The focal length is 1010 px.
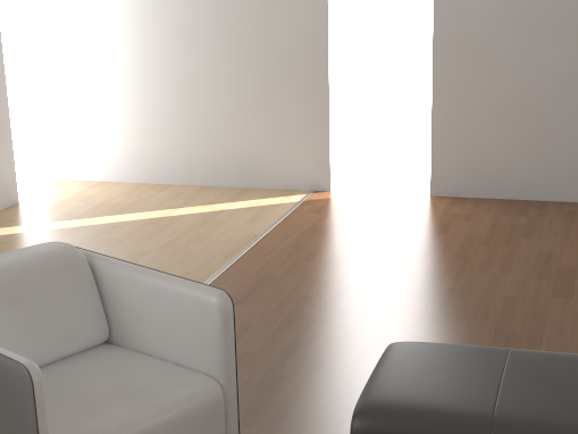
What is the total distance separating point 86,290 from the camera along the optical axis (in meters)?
3.46

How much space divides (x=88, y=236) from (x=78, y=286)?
2.79 meters

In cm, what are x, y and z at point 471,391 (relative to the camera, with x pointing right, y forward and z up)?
(56, 312, -54)

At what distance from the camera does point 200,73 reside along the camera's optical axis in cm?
719

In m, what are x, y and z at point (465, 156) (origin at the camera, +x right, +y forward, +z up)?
(1.17, 6.80, 0.40)

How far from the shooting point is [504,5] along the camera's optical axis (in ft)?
21.3

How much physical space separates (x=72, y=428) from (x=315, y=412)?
118cm

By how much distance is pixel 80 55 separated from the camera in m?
7.43

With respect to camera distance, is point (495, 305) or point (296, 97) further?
point (296, 97)

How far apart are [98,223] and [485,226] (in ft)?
8.02

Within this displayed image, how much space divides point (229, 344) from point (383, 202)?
3.76m

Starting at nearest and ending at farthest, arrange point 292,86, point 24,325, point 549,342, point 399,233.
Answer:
point 24,325 → point 549,342 → point 399,233 → point 292,86

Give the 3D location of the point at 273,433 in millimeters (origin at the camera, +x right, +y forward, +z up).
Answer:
(-58, 3611, -781)

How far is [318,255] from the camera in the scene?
18.7 ft

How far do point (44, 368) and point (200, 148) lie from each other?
4166 millimetres

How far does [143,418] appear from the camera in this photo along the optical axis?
293cm

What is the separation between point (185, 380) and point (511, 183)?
409 centimetres

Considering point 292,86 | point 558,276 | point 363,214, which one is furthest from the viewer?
point 292,86

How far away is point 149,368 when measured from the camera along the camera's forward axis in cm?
326

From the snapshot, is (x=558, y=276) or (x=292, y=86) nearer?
(x=558, y=276)

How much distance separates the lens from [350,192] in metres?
7.09

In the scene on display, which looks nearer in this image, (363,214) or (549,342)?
(549,342)

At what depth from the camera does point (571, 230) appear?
6.04m
